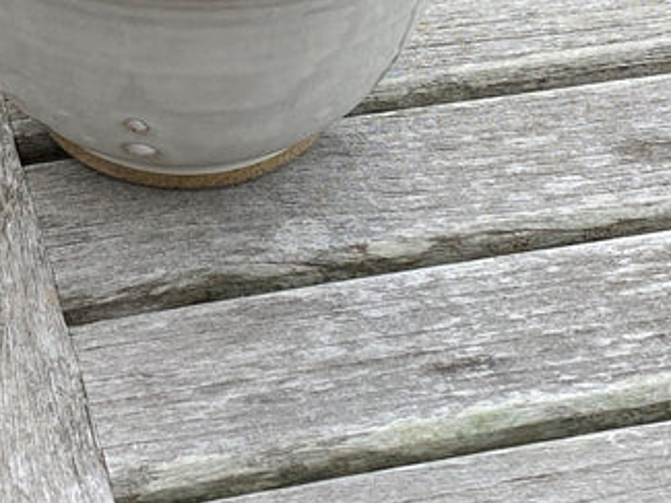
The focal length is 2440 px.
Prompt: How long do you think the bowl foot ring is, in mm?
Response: 65 mm.

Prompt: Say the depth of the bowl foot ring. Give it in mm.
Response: 606 mm.

